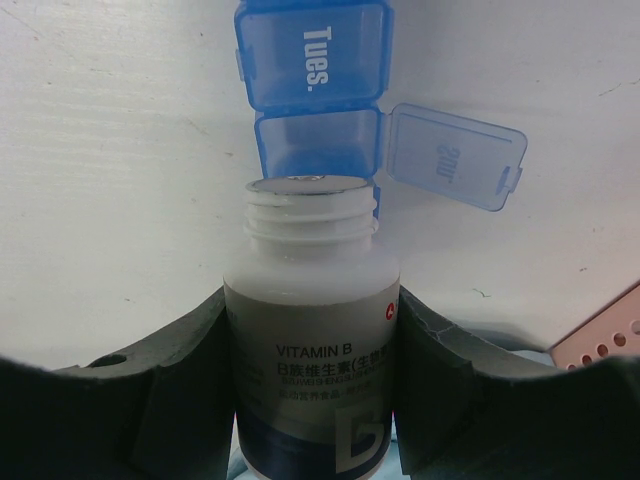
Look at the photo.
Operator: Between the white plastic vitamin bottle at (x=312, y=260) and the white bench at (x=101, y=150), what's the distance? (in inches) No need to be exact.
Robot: 4
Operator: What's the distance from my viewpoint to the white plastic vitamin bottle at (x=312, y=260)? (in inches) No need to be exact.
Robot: 4
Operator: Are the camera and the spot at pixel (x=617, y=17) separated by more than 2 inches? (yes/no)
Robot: Yes.
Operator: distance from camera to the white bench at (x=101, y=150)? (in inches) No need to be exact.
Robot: 5
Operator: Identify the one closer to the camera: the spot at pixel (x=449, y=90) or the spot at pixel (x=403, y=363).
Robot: spot at pixel (x=403, y=363)
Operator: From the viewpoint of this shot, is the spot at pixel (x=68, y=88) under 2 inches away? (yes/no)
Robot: No.
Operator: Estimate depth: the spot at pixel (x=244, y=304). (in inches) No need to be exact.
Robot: 4
